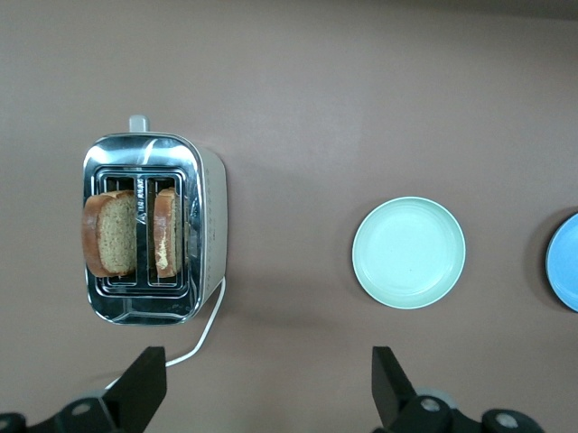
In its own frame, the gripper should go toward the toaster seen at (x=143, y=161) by 17.5 cm left and 11.1 cm up.
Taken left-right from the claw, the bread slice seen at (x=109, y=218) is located 20.9 cm left.
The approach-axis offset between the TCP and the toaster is 27.8 cm.
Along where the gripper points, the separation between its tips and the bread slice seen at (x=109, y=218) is 25.7 cm.
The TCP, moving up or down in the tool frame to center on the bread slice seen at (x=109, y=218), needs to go 4.2 cm up.
